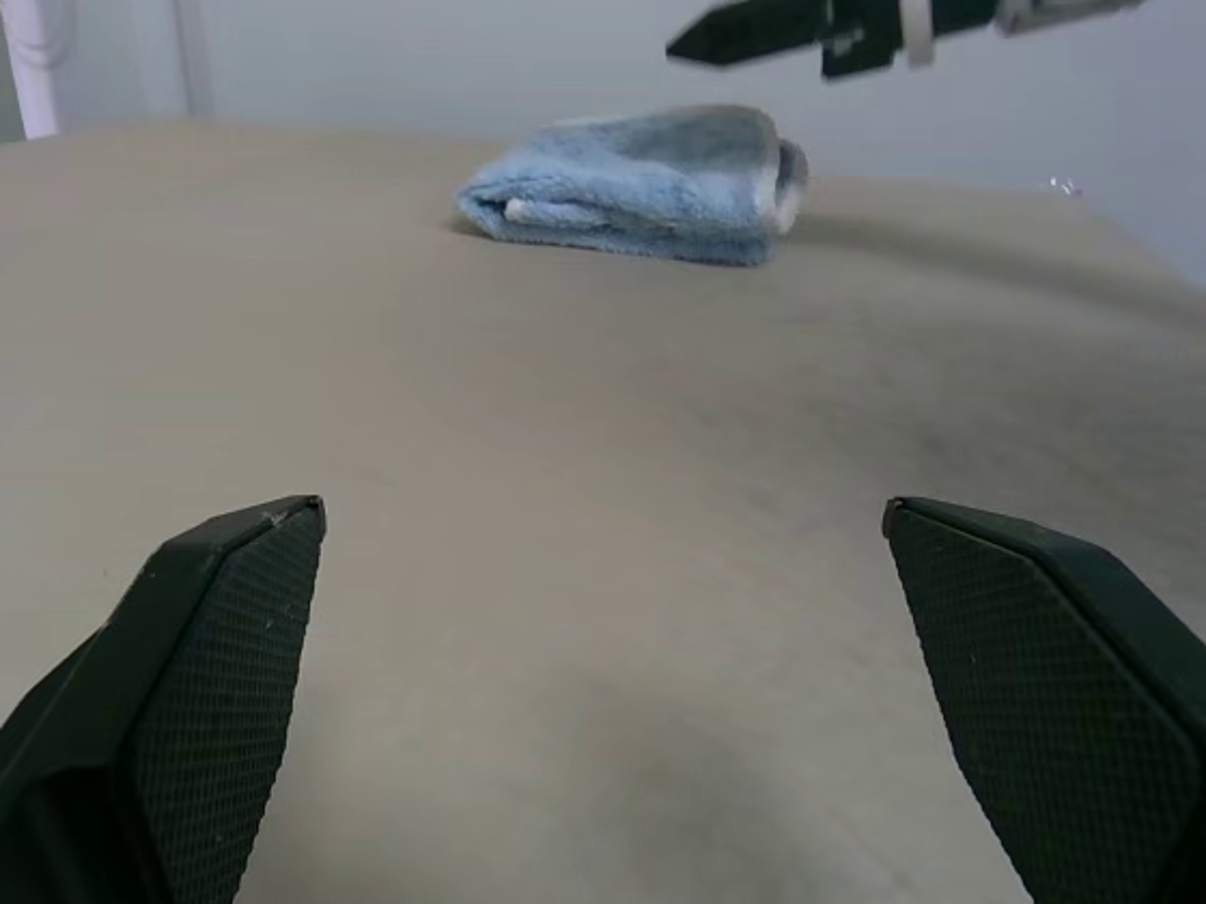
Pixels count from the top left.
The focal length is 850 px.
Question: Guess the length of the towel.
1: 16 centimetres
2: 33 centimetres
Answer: 1

